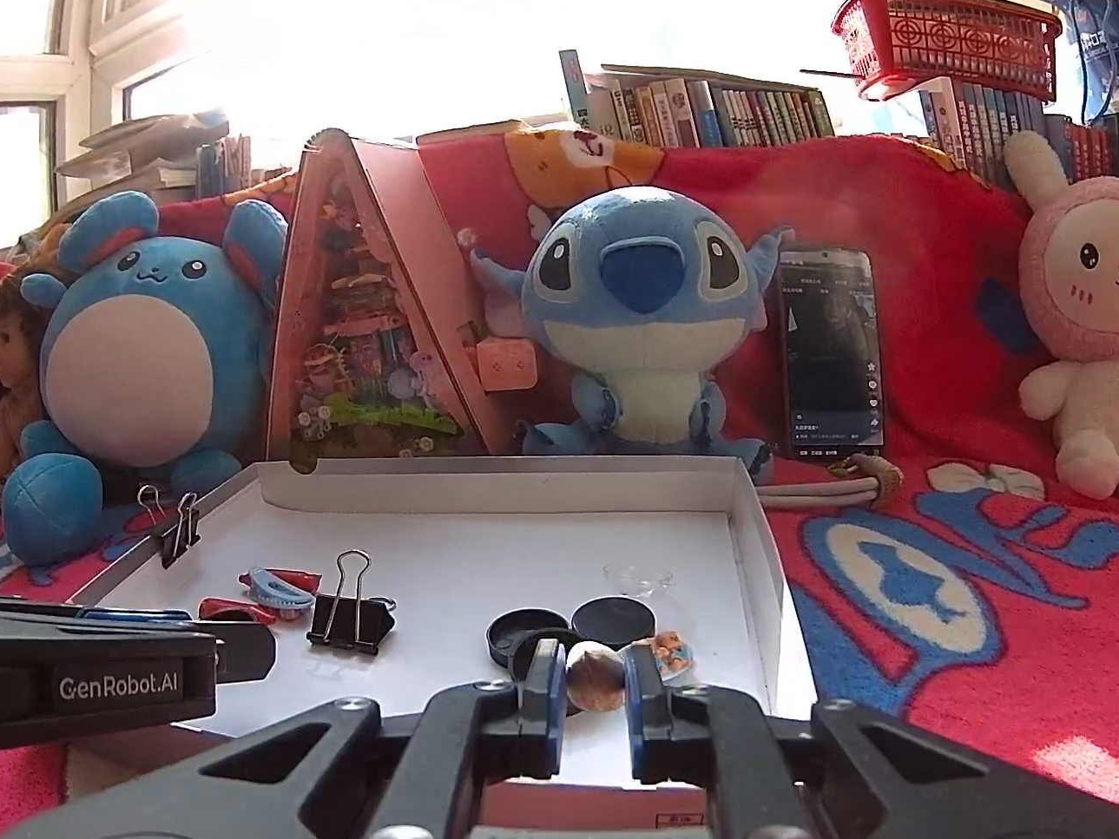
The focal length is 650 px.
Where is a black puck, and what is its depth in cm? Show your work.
Location: (612, 620)
Edge pixels: (577, 608), (654, 634)
Size in the image = √((654 - 577)² + (634 - 608)²) = 81 px
Actual size ≈ 3.3 cm
Depth = focal length · actual size / size in the image = 650 · 3.3 / 81 = 26.5 cm
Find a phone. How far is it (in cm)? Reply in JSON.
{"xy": [834, 373], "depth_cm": 43.6}
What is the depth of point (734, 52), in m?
0.538
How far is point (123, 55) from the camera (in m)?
0.584
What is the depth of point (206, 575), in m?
0.301
